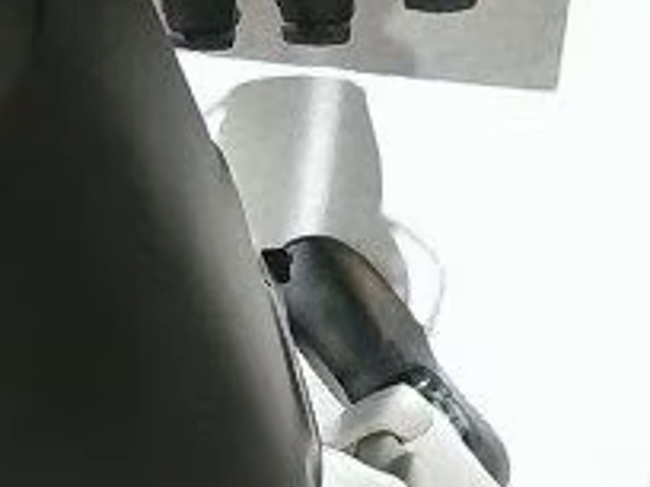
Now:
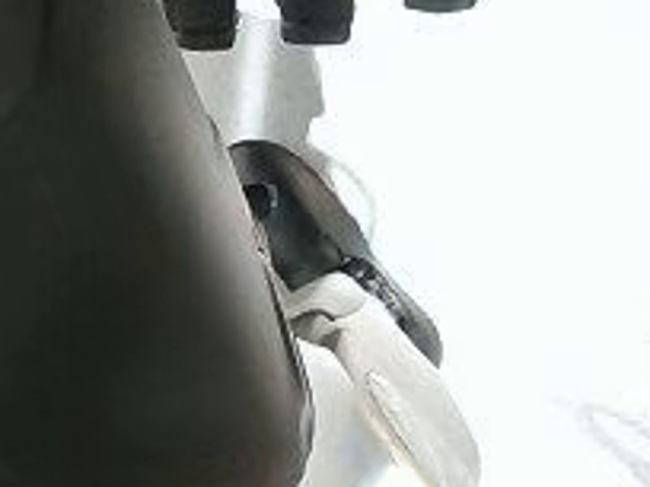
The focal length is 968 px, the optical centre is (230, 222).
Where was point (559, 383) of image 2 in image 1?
out of view
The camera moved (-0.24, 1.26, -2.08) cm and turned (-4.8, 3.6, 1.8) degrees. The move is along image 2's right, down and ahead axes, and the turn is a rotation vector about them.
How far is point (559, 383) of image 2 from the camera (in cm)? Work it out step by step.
Same point in image 1: out of view, so can't triangulate
Estimated depth ≈ 66.3 cm
